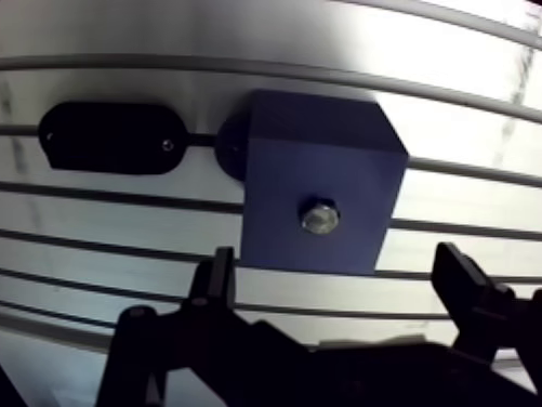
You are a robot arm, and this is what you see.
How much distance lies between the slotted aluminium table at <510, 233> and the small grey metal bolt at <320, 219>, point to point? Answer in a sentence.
The 3D distance between the slotted aluminium table at <510, 233> and the small grey metal bolt at <320, 219> comes to 19.9 centimeters.
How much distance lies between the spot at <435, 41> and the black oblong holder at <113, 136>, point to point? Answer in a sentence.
The 3D distance between the spot at <435, 41> and the black oblong holder at <113, 136> comes to 20.3 centimeters.
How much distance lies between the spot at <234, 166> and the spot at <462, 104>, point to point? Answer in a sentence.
The 3D distance between the spot at <234, 166> and the spot at <462, 104> comes to 15.3 centimeters.
